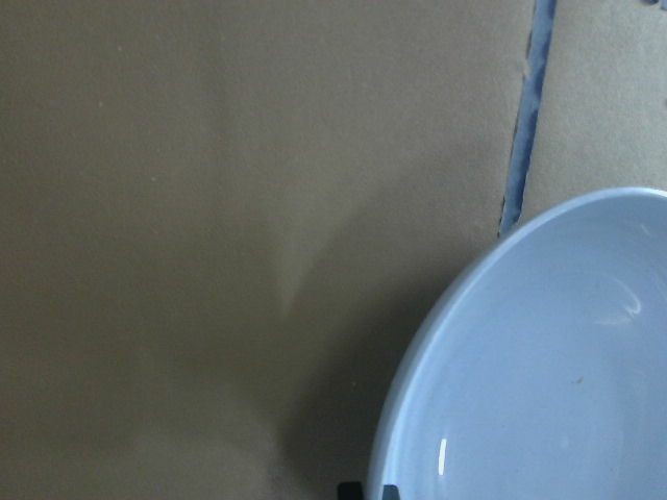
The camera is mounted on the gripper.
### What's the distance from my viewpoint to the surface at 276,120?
14.8 cm, roughly.

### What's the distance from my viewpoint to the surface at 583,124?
19.5 cm, roughly.

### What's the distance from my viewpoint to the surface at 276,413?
16.3 cm, roughly.

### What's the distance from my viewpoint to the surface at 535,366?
19.0 cm, roughly.

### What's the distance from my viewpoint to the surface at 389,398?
17.5 cm, roughly.

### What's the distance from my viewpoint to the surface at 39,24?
12.1 cm, roughly.

